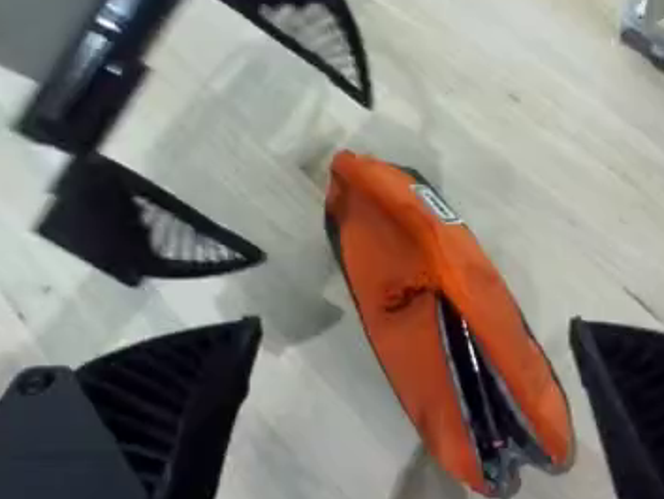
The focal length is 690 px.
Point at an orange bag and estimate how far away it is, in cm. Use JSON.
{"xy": [465, 366], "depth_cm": 37.1}
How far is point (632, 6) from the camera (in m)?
0.476
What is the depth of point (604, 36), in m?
0.507
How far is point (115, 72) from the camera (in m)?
0.294
